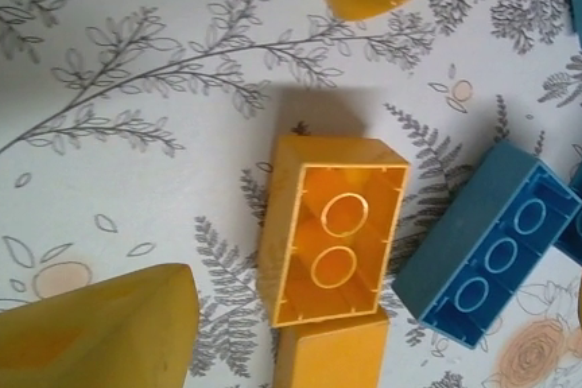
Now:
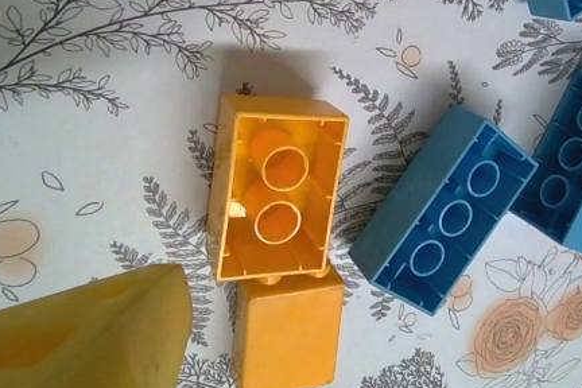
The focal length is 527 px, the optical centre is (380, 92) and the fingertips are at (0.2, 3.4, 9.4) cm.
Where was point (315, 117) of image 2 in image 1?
[378, 165]
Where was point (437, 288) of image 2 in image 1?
[479, 323]
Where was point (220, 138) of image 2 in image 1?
[274, 177]
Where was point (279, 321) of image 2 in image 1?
[325, 357]
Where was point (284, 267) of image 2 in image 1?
[338, 310]
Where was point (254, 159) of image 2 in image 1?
[315, 206]
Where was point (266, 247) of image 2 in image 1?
[321, 291]
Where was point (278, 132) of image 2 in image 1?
[339, 179]
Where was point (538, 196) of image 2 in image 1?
[574, 227]
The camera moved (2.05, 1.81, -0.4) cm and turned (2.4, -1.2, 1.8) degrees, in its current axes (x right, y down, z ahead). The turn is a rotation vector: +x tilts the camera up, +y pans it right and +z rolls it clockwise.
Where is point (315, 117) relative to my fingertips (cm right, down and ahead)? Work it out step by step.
Same point in image 1: (378, 165)
Lens distortion: small
Without the rotation = (378, 165) rotated by (-2.4, 1.2, -1.8) degrees = (392, 188)
Disparity in x = 392 - 315 = 77 px
Pixels from centre = 392 - 380 = 12 px
Depth = (focal length * move right - pixels from centre * move ahead) / disparity = (527 * 2.05 - 12 * (-0.4)) / 77 = (1080.35 - (-4.8)) / 77 = 1085.15 / 77 = 14.1 cm
Right of the camera = (x - centre x) * depth / focal length = (315 - 380) * 14.1 / 527 = -1.7 cm
Down from the camera = (y - centre y) * depth / focal length = (117 - 92) * 14.1 / 527 = 0.7 cm
Offset = (right, down, depth) - fingertips = (-1.7, 0.7, 14.1) - (0.2, 3.4, 9.4) = (-1.9, -2.7, 4.7) cm
Is that point where the fingertips would close? no
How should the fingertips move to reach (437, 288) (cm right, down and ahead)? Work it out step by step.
Same point in image 1: (479, 323)
Lens distortion: small
Without the rotation = (479, 323) rotated by (-2.4, 1.2, -1.8) degrees = (500, 347)
Disparity in x = 500 - 437 = 63 px
Pixels from centre = 500 - 380 = 120 px
Depth = (focal length * move right - pixels from centre * move ahead) / disparity = (527 * 2.05 - 120 * (-0.4)) / 63 = (1080.35 - (-48)) / 63 = 1128.35 / 63 = 17.9 cm
Right of the camera = (x - centre x) * depth / focal length = (437 - 380) * 17.9 / 527 = 1.9 cm
Down from the camera = (y - centre y) * depth / focal length = (288 - 92) * 17.9 / 527 = 6.7 cm
Offset = (right, down, depth) - fingertips = (1.9, 6.7, 17.9) - (0.2, 3.4, 9.4) = (1.7, 3.3, 8.5) cm
Is that point where the fingertips would close? no
